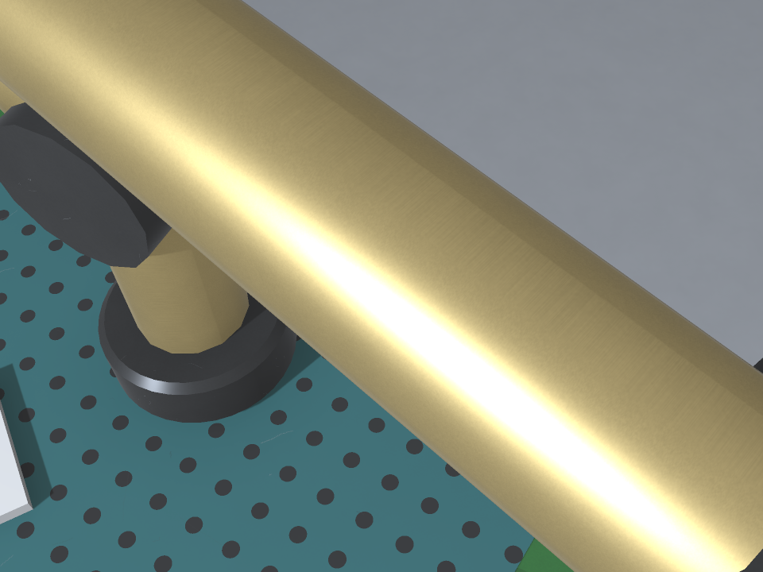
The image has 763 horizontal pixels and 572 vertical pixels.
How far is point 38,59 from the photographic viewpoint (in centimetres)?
22.4

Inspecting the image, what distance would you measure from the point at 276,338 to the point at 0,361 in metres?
0.15

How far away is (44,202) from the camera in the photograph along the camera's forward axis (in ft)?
1.17

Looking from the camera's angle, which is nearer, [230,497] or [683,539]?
[683,539]

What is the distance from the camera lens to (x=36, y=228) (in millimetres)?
540

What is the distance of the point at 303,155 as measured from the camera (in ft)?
0.65

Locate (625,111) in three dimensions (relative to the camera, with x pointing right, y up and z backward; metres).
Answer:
(0.399, 0.285, -1.565)

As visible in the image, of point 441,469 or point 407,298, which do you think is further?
point 441,469

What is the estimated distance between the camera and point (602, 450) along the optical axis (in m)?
0.17

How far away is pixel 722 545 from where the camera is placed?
6.40 inches

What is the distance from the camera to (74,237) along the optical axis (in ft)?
1.21

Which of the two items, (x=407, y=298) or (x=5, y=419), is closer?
(x=407, y=298)

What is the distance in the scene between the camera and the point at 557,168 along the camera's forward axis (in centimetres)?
149.9

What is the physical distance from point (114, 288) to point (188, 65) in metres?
0.28

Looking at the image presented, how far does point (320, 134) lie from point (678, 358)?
0.08 metres

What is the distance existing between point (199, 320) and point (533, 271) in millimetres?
267

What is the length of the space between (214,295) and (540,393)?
266 millimetres

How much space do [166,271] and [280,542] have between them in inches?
5.18

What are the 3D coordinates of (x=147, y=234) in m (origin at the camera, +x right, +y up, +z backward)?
(-0.083, 0.018, -0.338)

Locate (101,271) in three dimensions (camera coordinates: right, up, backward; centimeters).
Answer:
(-15.2, 0.8, -52.0)

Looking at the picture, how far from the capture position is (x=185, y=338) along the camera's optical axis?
0.43 meters
